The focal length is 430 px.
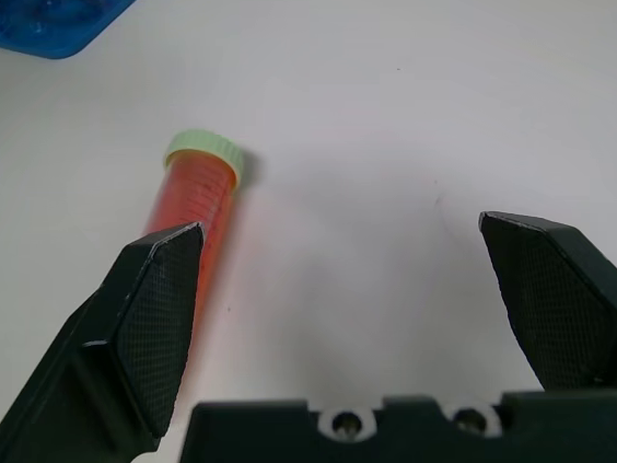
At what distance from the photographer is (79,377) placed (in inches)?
2.29

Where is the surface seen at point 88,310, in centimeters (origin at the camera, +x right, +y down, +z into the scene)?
(-3.3, 1.2, 6.3)

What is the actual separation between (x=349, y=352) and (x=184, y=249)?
0.090 meters

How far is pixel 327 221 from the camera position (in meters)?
0.193

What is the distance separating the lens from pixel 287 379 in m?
0.155

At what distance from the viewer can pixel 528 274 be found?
3.25 inches

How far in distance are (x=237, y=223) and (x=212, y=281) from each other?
1.17 inches

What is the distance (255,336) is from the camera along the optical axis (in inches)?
6.49

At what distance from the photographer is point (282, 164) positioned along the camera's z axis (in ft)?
0.696

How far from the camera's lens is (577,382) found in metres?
0.068

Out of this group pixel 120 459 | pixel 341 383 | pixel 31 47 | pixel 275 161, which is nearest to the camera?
pixel 120 459

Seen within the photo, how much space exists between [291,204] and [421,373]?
0.092 meters

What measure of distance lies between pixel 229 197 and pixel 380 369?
9.7cm

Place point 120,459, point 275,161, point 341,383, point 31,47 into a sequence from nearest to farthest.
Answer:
1. point 120,459
2. point 341,383
3. point 275,161
4. point 31,47

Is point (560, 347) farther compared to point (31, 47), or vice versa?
point (31, 47)

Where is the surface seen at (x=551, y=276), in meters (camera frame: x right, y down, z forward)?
(0.042, 0.008, 0.075)

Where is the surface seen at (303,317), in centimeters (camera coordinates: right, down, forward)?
(-0.2, 3.4, 16.8)

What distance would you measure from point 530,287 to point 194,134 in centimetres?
15.5

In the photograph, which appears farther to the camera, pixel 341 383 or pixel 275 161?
pixel 275 161

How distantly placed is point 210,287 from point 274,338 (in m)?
0.035

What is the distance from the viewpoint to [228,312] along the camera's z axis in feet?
0.561

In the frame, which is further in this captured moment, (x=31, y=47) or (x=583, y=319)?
(x=31, y=47)

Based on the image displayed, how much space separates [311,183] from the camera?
20.5 centimetres
